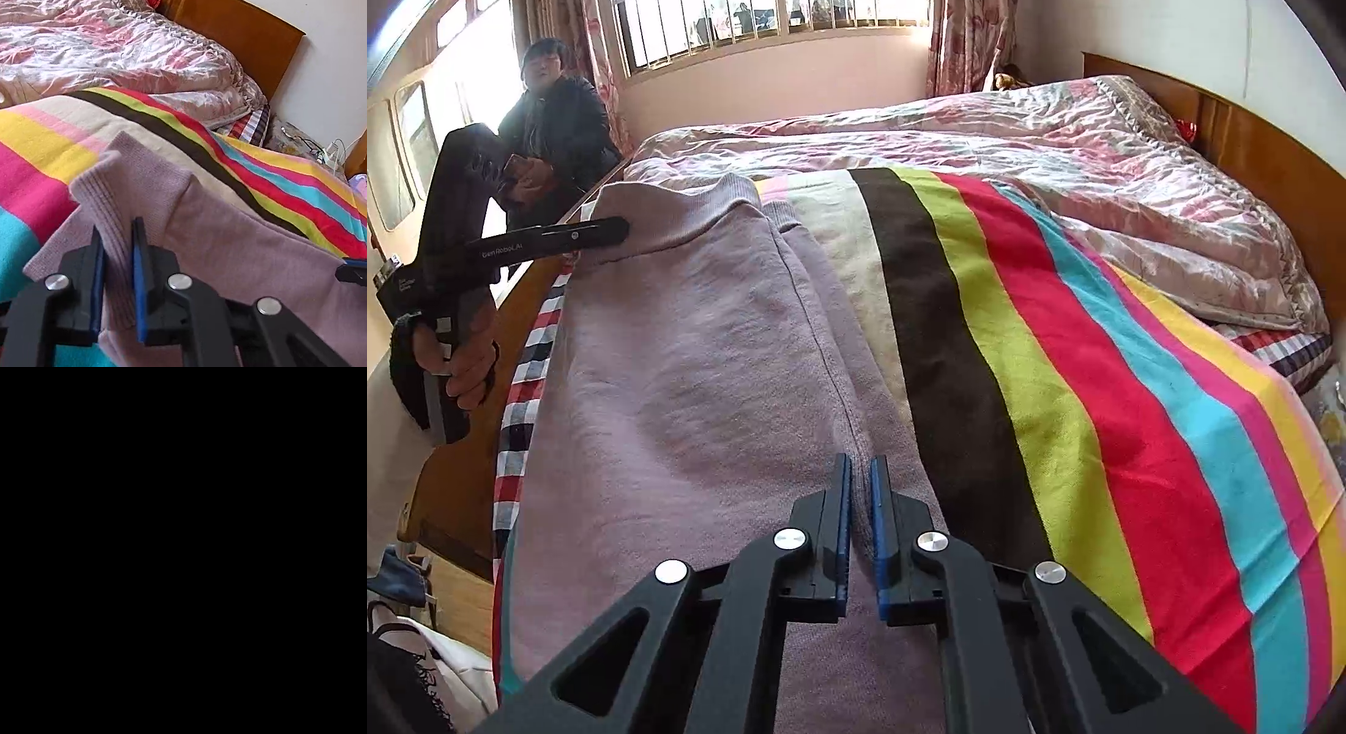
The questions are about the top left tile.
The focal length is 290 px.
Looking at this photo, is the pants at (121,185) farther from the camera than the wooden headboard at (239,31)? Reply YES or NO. NO
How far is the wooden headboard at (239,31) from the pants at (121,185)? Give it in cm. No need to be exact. Around 154 cm, point to point.
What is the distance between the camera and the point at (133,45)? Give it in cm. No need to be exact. The point at (133,45) sits about 114 cm away.
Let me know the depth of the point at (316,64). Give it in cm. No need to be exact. I'd say 140 cm.
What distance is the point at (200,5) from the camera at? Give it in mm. 1362 mm or so.
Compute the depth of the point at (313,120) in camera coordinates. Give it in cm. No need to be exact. Maybe 155 cm.
